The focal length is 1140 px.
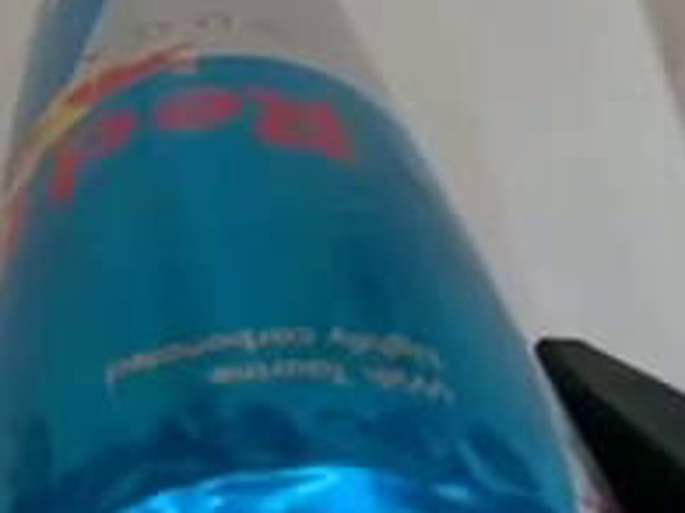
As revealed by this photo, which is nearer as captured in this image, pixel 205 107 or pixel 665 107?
pixel 205 107

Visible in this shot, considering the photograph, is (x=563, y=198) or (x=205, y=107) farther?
(x=563, y=198)

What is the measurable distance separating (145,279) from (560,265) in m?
0.207

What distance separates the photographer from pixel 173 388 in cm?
7.3

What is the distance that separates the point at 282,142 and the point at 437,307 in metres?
0.021

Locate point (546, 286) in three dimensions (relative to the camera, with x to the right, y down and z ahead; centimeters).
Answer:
(4.6, 0.7, 28.0)

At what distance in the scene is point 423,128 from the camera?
0.274m

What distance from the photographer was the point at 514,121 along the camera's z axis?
277 millimetres

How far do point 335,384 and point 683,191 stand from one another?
0.225 metres

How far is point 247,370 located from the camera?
74 mm

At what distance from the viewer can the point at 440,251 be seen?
9.6 centimetres

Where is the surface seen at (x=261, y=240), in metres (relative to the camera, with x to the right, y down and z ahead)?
(-0.006, -0.001, 0.086)

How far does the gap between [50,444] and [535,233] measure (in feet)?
0.708

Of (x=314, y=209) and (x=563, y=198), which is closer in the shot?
(x=314, y=209)

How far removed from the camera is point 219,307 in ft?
0.261

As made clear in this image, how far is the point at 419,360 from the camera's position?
0.080m

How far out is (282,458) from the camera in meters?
0.069
